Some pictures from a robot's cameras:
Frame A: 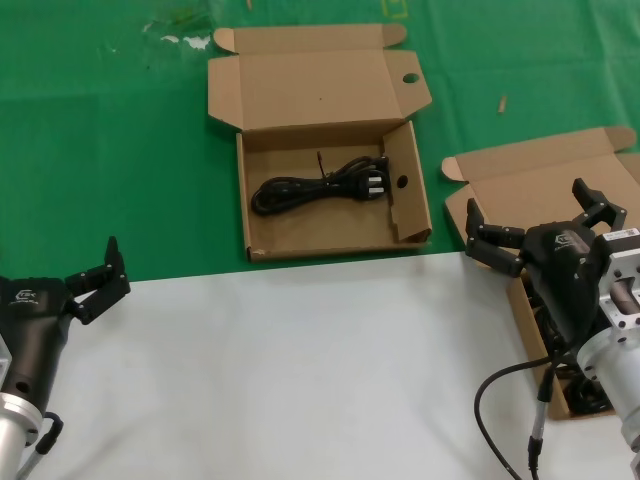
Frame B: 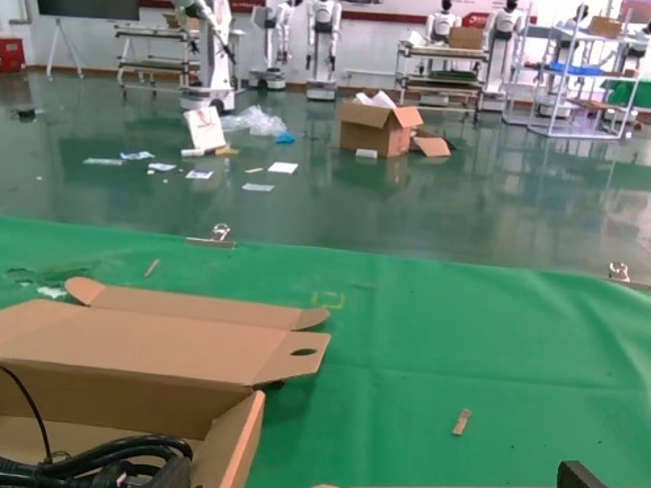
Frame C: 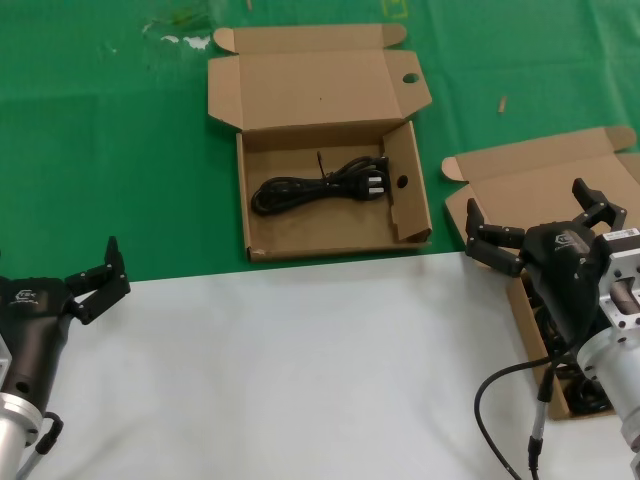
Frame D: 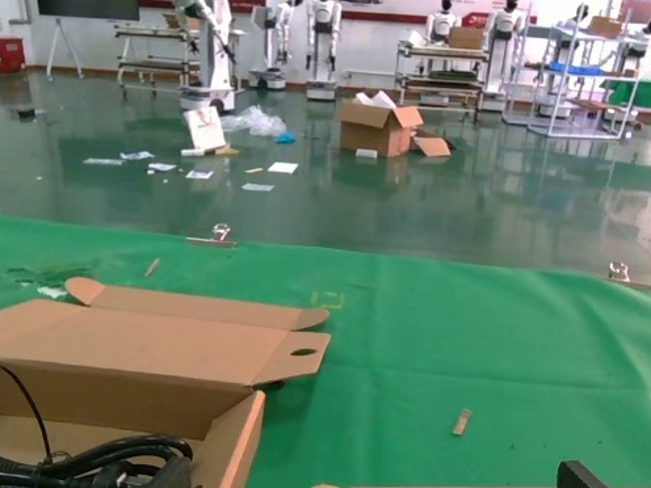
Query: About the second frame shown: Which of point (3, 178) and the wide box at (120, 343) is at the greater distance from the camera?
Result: point (3, 178)
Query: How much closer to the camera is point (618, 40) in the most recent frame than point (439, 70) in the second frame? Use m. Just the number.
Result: 0.77
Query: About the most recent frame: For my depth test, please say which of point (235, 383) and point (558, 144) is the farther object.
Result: point (558, 144)
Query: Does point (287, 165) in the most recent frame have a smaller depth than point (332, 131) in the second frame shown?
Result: yes
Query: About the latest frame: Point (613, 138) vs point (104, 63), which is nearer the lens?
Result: point (613, 138)
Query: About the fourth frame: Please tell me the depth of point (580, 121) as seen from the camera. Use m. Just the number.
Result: 5.20
